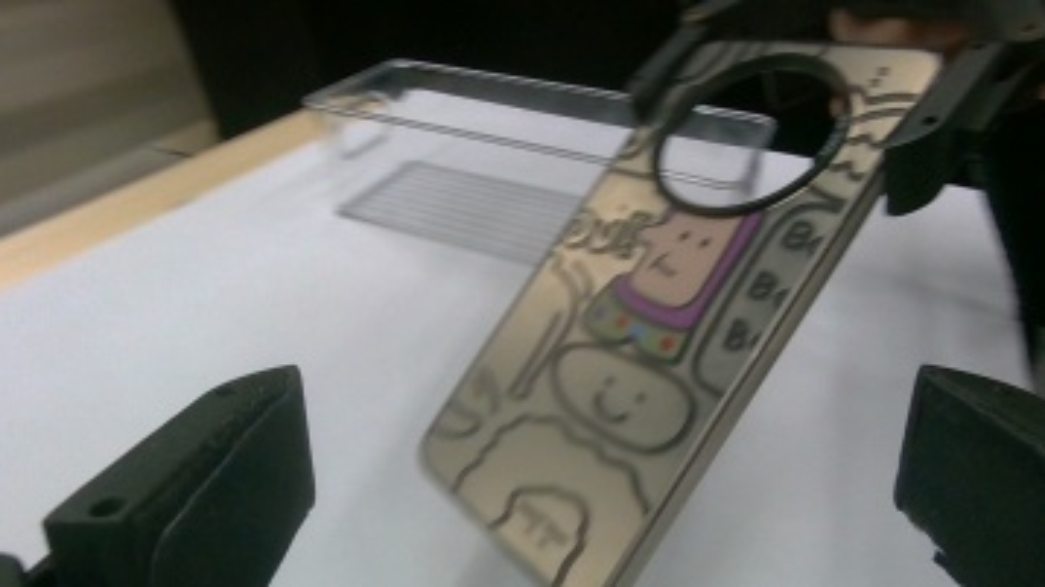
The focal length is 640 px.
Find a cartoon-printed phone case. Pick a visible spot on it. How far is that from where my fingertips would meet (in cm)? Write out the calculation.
Where the fingertips would meet: pixel (591, 393), depth ≈ 11.4 cm
Cartoon-printed phone case: pixel (585, 416), depth ≈ 16.5 cm
Forward = object depth − fingertip depth = 16.5 − 11.4 = 5.1 cm
Right of the fingertips ≈ 0.3 cm
Down from the fingertips ≈ 0.9 cm
Total distance = √(forward² + right² + down²) = √(5.1² + 0.3² + 0.9²) = 5.2 cm
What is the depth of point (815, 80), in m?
0.18
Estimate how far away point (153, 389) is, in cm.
28.7
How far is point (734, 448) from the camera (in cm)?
26.7
